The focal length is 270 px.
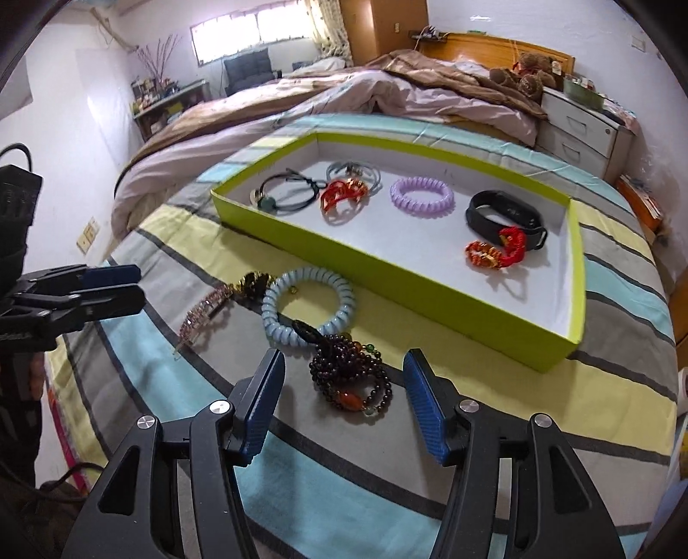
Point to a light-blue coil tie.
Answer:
[308, 305]

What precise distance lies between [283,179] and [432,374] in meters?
0.237

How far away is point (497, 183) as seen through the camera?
188 millimetres

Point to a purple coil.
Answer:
(422,196)

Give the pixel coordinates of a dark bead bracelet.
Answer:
(351,379)

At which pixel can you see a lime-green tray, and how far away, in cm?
(430,297), 12.3 cm

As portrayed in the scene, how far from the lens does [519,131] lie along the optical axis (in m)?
0.769

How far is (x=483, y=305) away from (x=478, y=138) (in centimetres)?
31.8

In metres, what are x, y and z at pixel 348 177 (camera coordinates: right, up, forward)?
(0.007, 0.107, 0.240)

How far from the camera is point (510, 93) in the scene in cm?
77.0

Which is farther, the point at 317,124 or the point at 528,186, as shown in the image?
the point at 317,124

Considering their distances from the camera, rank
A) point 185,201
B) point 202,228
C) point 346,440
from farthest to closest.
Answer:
point 185,201, point 202,228, point 346,440

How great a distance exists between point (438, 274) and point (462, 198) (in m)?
0.095

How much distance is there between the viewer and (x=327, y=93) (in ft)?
2.019

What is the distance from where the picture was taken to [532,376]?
10.8 centimetres

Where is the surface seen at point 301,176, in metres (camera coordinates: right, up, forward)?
(-0.039, 0.106, 0.234)

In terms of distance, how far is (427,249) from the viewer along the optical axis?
0.556 ft

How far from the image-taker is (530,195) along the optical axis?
0.173m

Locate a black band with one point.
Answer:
[505, 211]

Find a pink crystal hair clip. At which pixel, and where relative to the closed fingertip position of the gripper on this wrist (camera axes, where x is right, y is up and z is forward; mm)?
[202,314], offset (-95, 19, 32)

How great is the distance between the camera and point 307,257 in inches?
6.67

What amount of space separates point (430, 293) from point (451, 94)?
3.372 feet

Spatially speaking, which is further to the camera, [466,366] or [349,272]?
[349,272]
